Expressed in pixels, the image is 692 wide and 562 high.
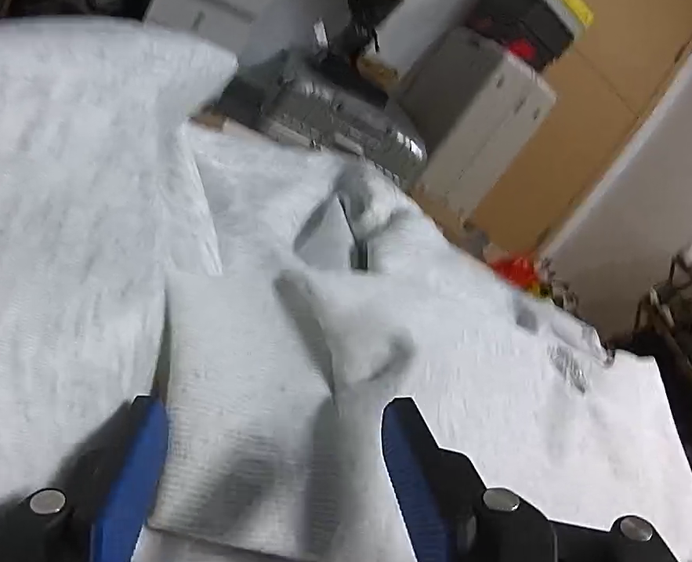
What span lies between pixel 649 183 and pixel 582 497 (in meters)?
2.27

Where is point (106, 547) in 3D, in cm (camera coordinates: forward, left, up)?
(6.4, 3.8, -4.4)

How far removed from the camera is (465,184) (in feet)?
5.39

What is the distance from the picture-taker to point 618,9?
5.556 ft

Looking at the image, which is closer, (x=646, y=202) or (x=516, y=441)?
(x=516, y=441)

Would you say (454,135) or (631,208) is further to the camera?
(631,208)

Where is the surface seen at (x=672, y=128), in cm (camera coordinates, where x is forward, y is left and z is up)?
(190.4, -163.7, 73.9)

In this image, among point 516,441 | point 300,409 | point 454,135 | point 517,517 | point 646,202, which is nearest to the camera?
point 517,517

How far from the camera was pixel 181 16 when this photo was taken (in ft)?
4.03

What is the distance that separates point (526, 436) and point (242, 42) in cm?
140.5

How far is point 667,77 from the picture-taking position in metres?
1.89

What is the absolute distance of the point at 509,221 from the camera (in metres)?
2.29

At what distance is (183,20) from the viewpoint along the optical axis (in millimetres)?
1240

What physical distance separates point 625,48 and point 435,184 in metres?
1.29

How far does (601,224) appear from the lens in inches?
85.09

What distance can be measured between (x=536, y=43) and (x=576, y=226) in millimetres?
1110

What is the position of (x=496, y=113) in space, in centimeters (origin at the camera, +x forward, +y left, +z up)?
(149.2, -51.2, 55.0)

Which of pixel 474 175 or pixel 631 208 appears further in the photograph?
pixel 631 208

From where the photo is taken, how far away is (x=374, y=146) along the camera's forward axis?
1.33 m

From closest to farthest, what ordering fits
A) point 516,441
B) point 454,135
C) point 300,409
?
point 300,409 < point 516,441 < point 454,135

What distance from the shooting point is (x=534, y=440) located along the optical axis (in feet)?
0.77

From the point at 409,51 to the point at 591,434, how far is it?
1.82m

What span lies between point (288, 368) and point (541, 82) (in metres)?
1.62
